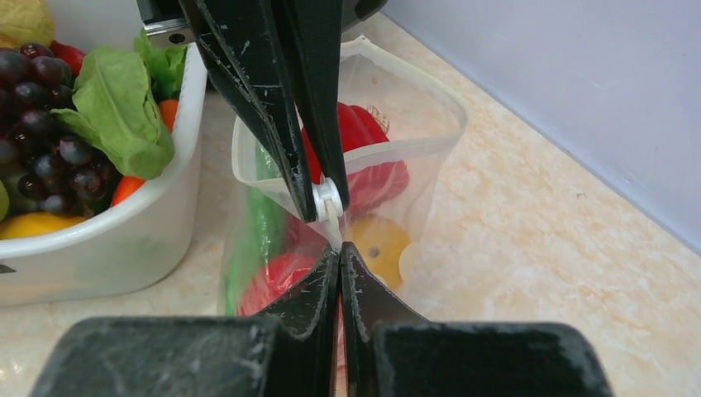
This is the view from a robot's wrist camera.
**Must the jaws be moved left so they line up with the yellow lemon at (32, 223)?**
yes

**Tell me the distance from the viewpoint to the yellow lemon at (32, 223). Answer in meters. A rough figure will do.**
0.29 meters

